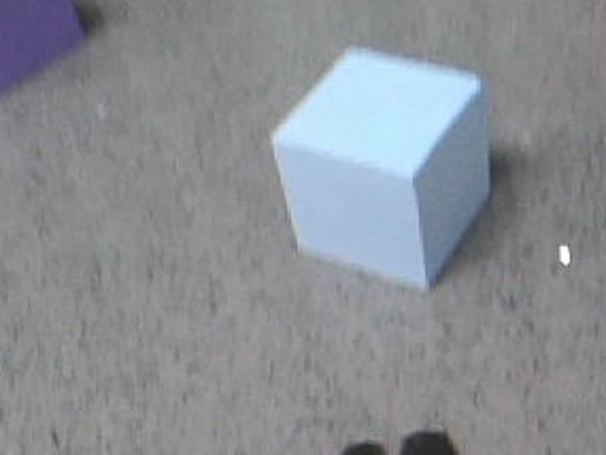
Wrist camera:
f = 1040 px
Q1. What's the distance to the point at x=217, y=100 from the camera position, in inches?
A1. about 20.1 in

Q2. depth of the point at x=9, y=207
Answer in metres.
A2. about 0.478 m

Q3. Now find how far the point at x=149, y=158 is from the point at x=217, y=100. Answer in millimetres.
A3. about 47 mm

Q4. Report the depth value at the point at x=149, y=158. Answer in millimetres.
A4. about 486 mm

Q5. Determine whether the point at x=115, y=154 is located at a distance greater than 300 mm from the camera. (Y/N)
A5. Y

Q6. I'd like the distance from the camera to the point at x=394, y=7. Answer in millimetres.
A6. about 542 mm

